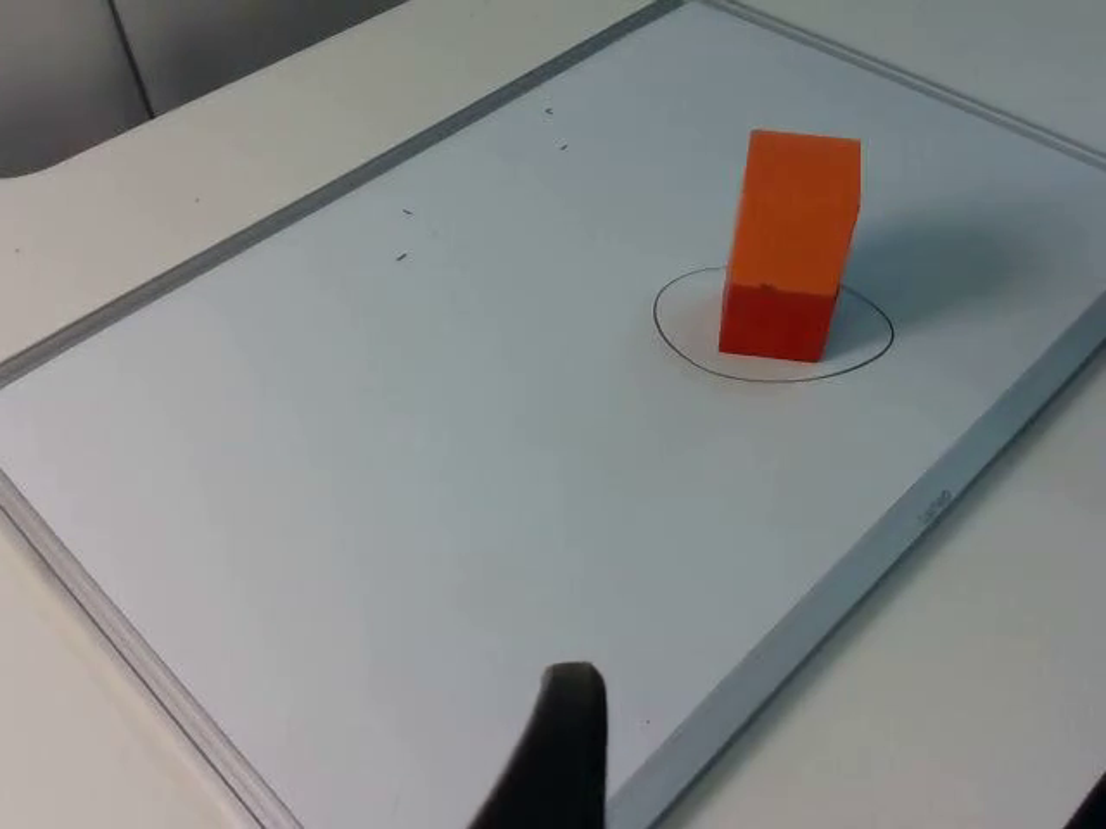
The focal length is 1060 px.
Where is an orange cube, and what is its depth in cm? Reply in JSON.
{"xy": [800, 190], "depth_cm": 46.1}
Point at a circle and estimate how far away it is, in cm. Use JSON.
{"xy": [688, 303], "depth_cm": 56.3}
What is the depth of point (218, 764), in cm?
40.5
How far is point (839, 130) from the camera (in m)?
0.665
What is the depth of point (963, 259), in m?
0.580
